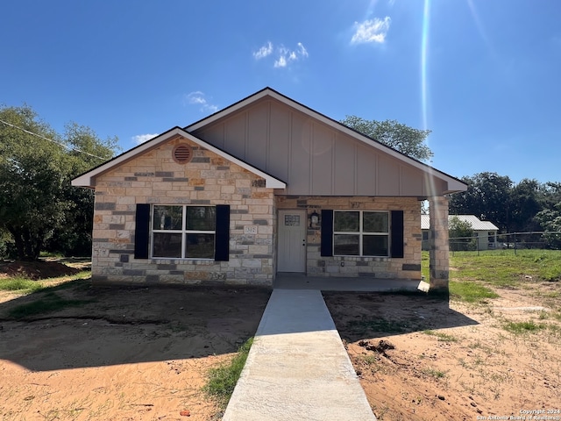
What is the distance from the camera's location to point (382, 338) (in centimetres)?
516

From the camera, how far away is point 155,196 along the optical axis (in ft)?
28.8

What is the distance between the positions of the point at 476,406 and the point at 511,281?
963cm

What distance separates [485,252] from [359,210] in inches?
723

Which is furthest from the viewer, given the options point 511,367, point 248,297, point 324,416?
point 248,297

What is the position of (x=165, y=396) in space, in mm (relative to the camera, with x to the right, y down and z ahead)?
(-1170, 1881, 3396)

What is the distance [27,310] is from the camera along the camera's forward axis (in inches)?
260

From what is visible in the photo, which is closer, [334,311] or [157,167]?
[334,311]

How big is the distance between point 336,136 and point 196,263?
5.10m

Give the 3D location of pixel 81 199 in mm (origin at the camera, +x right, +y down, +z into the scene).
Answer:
(-9314, -512, 15633)

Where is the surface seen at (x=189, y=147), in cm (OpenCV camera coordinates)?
(-237, -164, 874)

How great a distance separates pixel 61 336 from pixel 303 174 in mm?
6332

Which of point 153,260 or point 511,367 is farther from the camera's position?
point 153,260

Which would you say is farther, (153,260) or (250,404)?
(153,260)

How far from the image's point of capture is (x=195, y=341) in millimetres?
4898

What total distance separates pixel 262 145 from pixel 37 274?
32.7ft

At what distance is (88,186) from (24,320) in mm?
3850

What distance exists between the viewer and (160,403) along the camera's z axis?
3.25 metres

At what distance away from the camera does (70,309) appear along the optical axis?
671 centimetres

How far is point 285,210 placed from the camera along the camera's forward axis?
10.9 meters

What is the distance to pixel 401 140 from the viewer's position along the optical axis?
118 feet

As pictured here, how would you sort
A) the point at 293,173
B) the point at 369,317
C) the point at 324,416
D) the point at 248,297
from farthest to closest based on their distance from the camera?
1. the point at 293,173
2. the point at 248,297
3. the point at 369,317
4. the point at 324,416

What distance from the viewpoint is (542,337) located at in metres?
5.37
